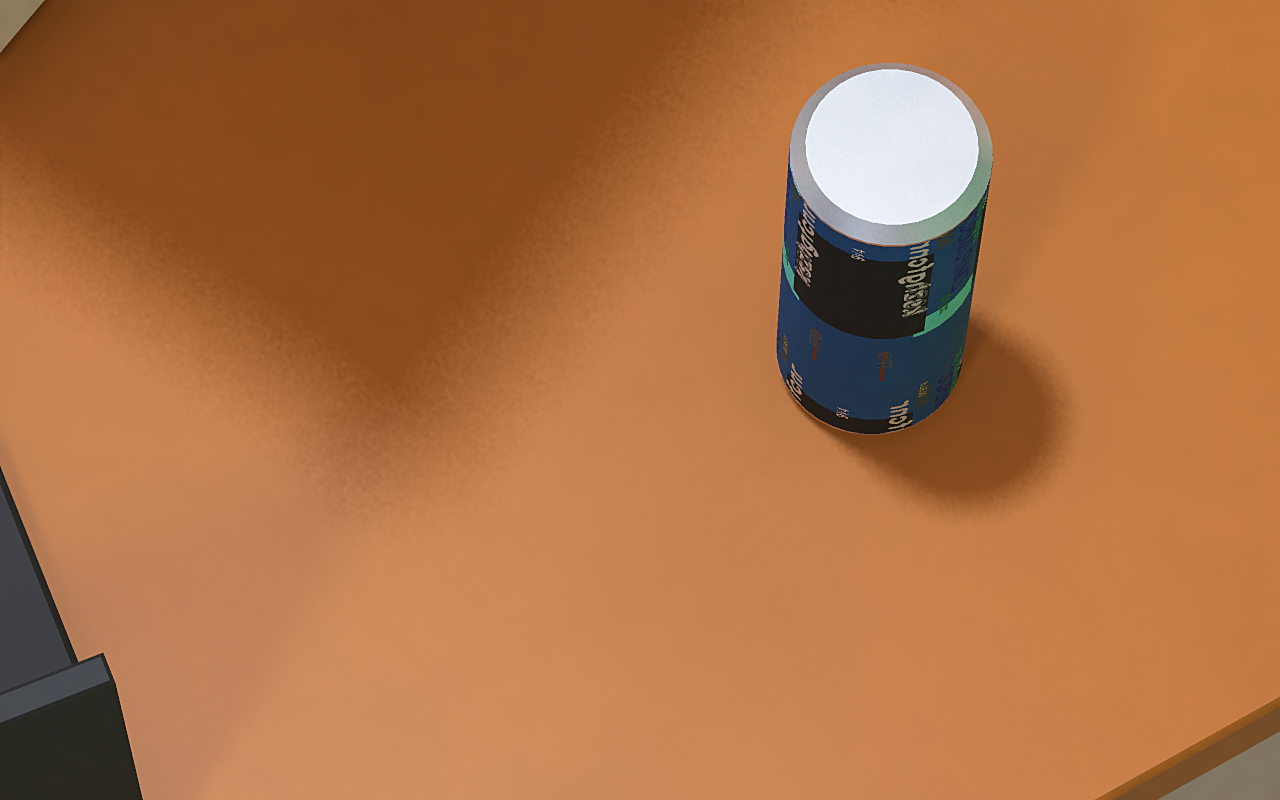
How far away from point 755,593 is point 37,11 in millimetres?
278

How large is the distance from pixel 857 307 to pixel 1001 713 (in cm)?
12.9

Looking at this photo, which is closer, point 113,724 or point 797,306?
point 113,724

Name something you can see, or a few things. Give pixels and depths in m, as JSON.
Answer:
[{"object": "can", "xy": [881, 246], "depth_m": 1.261}]

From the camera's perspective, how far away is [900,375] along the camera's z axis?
1.339 meters

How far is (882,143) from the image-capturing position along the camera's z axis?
4.157ft

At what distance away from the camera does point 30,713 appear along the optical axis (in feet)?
3.697

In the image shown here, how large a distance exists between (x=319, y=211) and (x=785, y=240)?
0.537 ft

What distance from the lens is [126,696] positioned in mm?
1349

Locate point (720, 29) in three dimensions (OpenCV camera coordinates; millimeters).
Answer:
(24, -109, 1431)

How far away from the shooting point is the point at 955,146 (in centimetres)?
126.7

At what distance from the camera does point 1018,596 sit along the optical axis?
1361 mm

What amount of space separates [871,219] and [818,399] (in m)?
0.116

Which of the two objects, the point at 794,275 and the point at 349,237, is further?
the point at 349,237

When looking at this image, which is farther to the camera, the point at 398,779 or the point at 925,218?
the point at 398,779

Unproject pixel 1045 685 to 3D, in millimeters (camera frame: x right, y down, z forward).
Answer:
(112, 79, 1350)

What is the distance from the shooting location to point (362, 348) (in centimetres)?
139.0

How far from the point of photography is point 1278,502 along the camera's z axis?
1.372 meters
